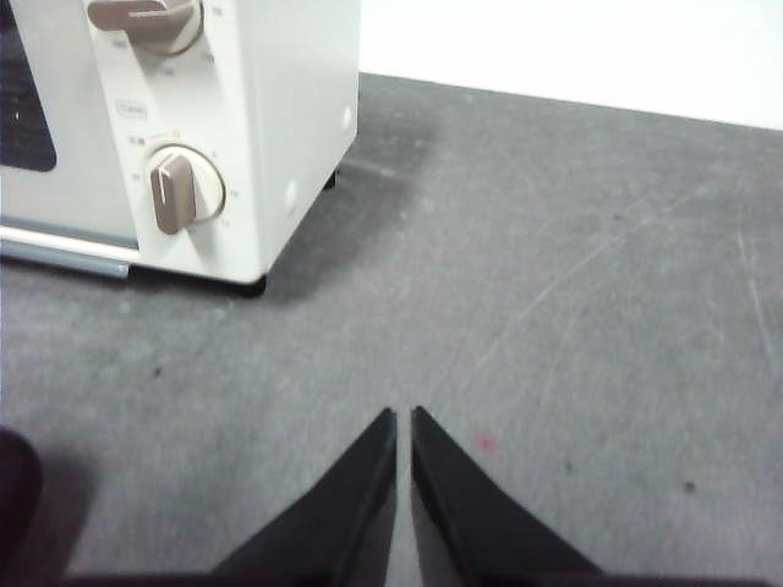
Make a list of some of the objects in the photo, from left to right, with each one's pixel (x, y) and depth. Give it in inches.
white toaster oven: [195, 137], 9.3 in
dark rounded object: [247, 290], 12.7 in

